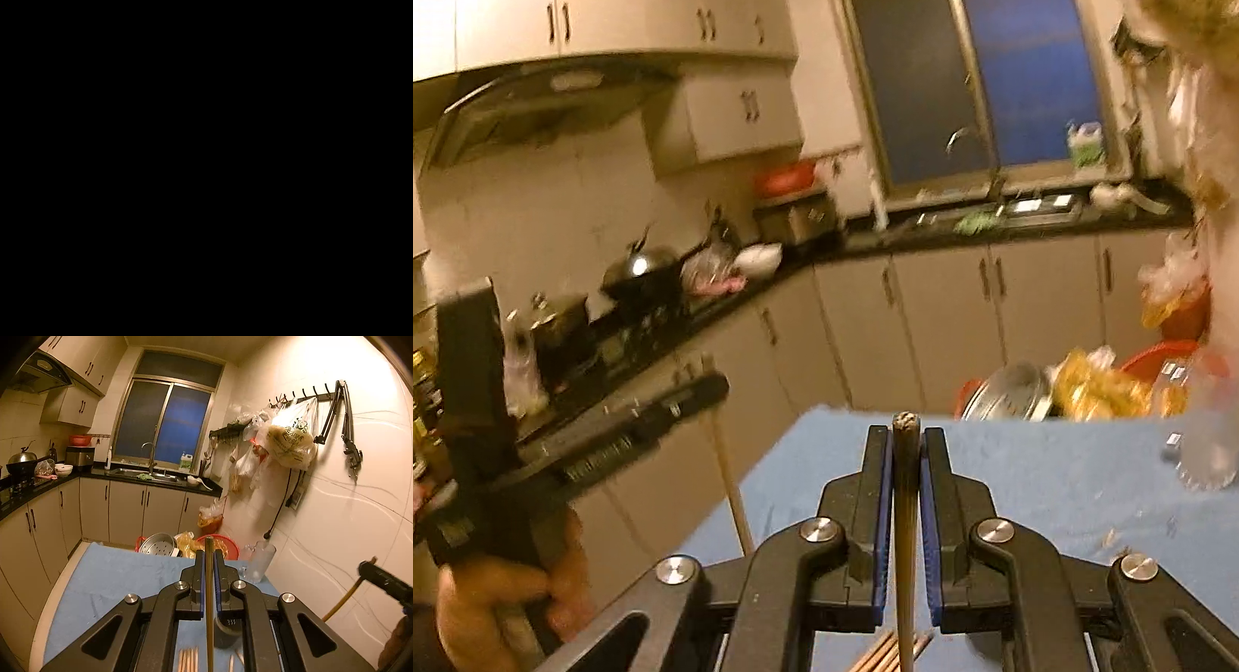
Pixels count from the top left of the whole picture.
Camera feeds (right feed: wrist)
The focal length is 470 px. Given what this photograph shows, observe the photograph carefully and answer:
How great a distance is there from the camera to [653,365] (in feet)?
4.037

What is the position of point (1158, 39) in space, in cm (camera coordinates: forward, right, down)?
(39.7, 41.7, -39.0)

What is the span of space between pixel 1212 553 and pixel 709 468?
1.324 m

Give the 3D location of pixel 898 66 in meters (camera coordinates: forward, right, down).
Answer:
(1.902, 0.302, -1.265)

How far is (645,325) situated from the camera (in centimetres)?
143.0

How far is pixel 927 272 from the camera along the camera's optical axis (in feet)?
5.246

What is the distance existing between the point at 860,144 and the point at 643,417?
6.963 feet

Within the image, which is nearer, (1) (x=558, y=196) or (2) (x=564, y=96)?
(2) (x=564, y=96)

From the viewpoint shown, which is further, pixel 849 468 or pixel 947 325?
pixel 947 325

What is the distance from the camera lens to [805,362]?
1817 mm

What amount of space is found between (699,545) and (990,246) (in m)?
1.266

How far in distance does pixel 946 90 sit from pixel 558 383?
191.1cm

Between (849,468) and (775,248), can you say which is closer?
(849,468)

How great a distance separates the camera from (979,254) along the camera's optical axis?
4.830 feet

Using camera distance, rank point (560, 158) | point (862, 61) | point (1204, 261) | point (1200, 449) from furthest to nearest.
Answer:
point (862, 61) > point (560, 158) > point (1204, 261) > point (1200, 449)

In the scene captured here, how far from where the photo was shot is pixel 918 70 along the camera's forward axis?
1870 millimetres

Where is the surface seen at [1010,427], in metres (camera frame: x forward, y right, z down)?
(0.610, 0.256, 0.132)

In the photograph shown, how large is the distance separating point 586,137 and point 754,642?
1915 millimetres

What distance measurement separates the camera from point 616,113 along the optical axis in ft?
4.820

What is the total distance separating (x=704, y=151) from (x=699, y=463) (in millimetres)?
1141

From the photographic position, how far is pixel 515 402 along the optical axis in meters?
0.991

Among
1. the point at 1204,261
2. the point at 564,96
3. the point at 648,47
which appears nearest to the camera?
the point at 1204,261

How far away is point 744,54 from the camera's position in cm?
172.8
